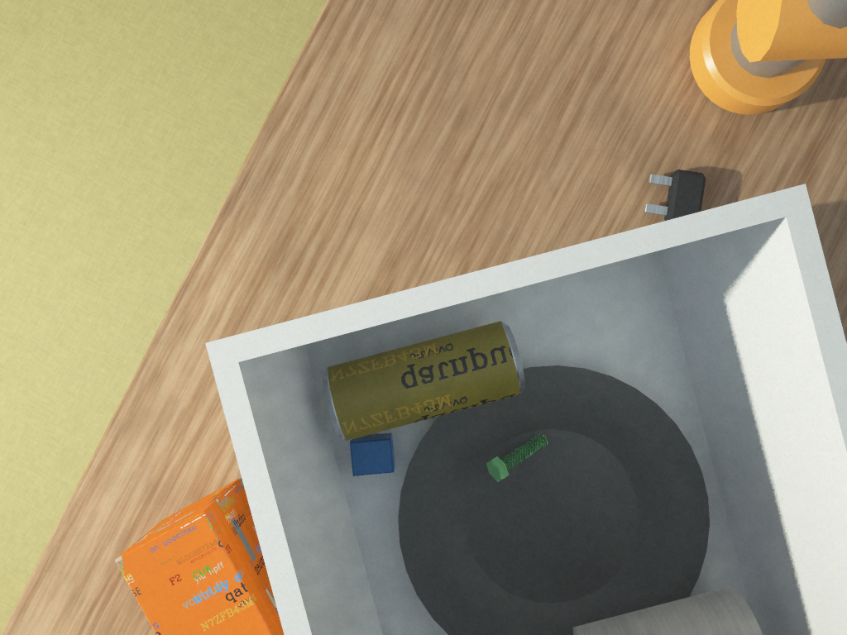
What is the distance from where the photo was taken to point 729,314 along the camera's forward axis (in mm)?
498

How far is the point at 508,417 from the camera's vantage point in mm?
601

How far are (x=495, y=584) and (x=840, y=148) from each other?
0.419 metres

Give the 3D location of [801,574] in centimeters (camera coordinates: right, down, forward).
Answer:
(23.0, 15.6, 49.4)

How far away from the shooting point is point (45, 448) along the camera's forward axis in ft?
5.107

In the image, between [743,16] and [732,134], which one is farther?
[732,134]

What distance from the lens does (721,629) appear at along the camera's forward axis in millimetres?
530

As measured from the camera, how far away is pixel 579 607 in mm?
607

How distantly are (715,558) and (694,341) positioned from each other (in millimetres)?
171

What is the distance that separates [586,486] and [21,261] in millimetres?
1319

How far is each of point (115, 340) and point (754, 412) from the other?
131.9 centimetres

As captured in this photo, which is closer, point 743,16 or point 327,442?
point 743,16

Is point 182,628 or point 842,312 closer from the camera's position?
point 182,628

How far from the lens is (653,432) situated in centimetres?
59.7

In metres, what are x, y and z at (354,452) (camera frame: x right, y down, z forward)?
(-0.050, 0.097, 0.584)

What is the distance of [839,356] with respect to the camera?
393 mm

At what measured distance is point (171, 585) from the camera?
0.517 metres

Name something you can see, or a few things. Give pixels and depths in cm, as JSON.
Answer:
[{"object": "charger", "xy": [679, 193], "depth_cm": 59.5}, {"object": "can", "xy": [423, 380], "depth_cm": 54.3}]
